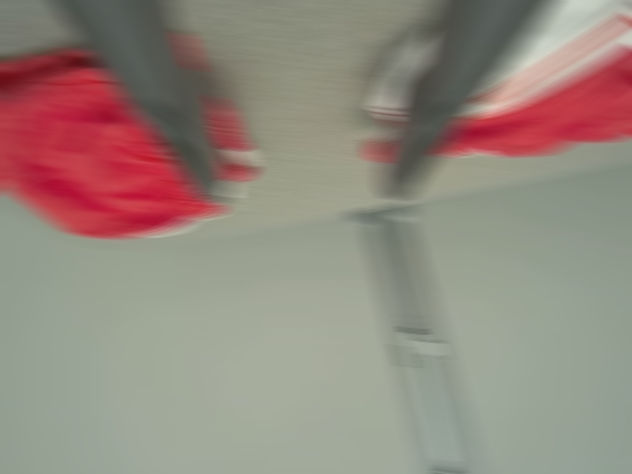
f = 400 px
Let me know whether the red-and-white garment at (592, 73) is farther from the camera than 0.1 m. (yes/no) Yes
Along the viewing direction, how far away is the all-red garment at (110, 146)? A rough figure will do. 0.24 m
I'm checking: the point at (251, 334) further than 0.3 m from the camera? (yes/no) Yes
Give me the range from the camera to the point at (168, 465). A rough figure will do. 0.63 m
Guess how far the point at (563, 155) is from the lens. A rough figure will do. 0.40 m
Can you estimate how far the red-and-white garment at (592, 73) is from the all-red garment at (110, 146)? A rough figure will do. 0.27 m
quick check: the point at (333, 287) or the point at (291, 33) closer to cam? The point at (291, 33)
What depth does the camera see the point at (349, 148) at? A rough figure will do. 0.34 m
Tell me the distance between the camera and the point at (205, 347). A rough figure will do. 0.70 m
